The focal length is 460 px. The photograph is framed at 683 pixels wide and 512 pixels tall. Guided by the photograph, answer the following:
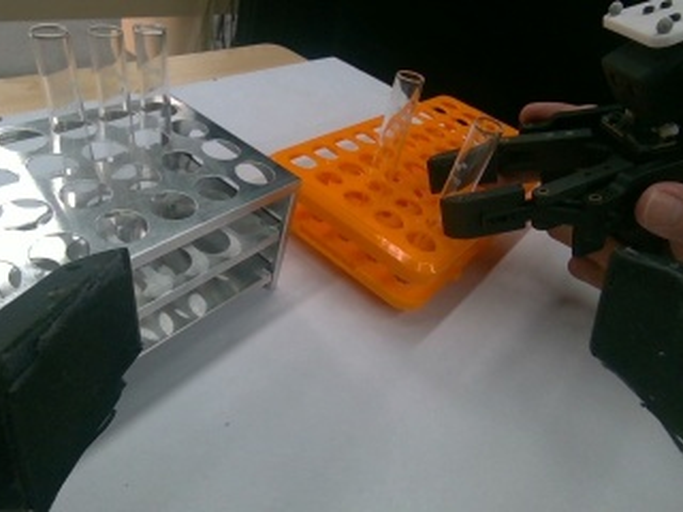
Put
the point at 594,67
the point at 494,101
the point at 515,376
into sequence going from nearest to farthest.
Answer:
the point at 515,376, the point at 594,67, the point at 494,101

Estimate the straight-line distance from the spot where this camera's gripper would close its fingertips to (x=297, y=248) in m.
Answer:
0.192

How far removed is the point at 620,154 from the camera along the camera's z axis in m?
0.242

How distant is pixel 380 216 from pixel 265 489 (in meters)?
0.155

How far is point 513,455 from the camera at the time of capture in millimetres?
227

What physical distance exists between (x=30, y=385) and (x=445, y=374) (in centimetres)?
22.3

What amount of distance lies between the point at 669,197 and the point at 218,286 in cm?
21.1

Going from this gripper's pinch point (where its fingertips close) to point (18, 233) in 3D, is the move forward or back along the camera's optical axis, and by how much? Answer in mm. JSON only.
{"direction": "forward", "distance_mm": 39}

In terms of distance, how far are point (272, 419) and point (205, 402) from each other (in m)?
0.031

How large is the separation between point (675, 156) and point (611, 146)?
34mm

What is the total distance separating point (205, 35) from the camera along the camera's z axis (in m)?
1.683

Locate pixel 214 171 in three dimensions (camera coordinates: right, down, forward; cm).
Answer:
(-5.8, -3.8, 20.8)

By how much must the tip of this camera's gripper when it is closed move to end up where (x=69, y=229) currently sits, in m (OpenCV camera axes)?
(-0.100, -0.012, 0.047)

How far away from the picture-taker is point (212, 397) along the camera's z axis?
207 millimetres

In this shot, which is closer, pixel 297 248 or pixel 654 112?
pixel 654 112

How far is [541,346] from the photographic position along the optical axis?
29.1cm

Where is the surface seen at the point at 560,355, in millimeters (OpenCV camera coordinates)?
(133, 60, 289)

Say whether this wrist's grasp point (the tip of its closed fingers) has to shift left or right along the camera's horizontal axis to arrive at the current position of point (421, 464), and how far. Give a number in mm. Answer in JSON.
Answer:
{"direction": "right", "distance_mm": 32}

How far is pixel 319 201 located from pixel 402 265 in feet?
0.198

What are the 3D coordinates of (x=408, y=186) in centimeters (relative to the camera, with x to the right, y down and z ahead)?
(4.2, -4.4, 29.6)

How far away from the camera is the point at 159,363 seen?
0.212 m

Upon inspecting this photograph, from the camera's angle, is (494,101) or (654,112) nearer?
(654,112)

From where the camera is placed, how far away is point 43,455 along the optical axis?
0.061 m

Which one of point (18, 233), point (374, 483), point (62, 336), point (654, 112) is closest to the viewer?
point (62, 336)

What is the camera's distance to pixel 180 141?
8.58 inches

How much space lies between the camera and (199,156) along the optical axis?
0.700ft

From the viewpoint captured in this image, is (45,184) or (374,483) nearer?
(45,184)
